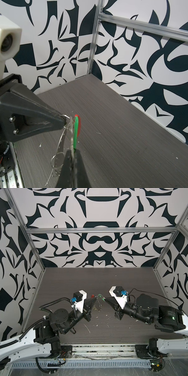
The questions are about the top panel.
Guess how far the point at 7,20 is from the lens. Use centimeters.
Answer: 8.5 centimeters
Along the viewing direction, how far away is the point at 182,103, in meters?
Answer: 0.617 meters
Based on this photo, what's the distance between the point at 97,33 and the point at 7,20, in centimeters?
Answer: 82.5 centimeters
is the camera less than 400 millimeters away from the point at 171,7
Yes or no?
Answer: No
